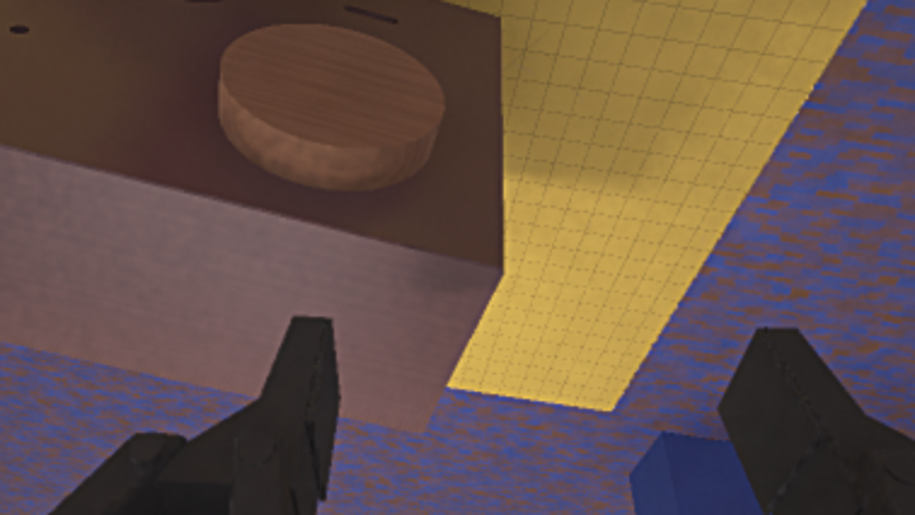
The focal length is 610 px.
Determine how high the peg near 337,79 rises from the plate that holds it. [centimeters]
1.2
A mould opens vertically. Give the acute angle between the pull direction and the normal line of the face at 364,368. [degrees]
0
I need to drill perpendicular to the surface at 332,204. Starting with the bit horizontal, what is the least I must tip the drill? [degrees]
0
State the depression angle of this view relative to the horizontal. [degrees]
45
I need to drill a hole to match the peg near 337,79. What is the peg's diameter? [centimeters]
5.3
